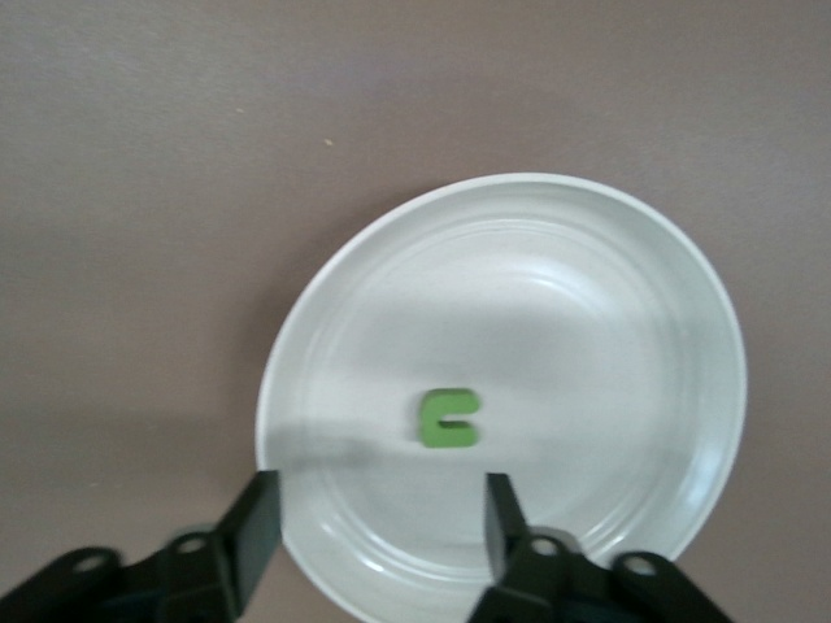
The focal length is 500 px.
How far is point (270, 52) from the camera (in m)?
0.181
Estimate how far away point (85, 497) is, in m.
0.203
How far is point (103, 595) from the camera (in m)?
0.098
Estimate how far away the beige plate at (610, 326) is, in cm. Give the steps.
True size ≈ 19.3 cm
Edges: (257, 463), (736, 320)
Size in the image = sqrt((736 - 257)^2 + (463 - 320)^2) = 500 px
Depth = focal length * true size / size in the image = 500 * 19.3 / 500 = 19.3 cm
